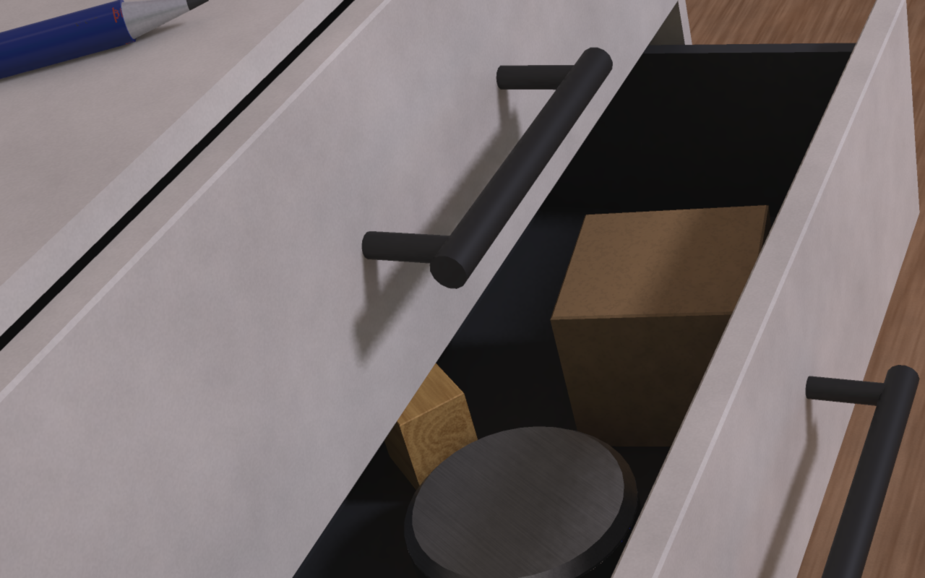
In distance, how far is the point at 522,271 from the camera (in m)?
0.696

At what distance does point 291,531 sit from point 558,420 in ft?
0.766

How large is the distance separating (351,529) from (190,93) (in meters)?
0.260

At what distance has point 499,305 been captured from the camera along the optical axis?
0.677 metres

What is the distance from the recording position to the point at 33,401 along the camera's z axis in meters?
0.295

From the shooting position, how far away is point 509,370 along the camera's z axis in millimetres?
635

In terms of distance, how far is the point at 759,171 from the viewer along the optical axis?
0.672 meters

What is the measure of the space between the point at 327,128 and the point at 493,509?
0.183 m

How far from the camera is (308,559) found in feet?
1.856

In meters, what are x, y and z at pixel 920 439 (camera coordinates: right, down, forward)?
(0.231, 0.076, 0.731)

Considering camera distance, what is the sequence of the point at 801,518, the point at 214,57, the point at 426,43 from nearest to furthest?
the point at 214,57 < the point at 426,43 < the point at 801,518

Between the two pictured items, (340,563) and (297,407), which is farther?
(340,563)

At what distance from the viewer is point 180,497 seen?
0.340 metres

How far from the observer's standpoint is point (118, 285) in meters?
0.316

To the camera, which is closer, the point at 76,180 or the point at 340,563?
the point at 76,180

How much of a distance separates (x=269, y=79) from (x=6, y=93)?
10.47 inches

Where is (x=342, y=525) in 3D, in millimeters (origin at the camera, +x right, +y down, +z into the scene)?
(-48, 94, 577)
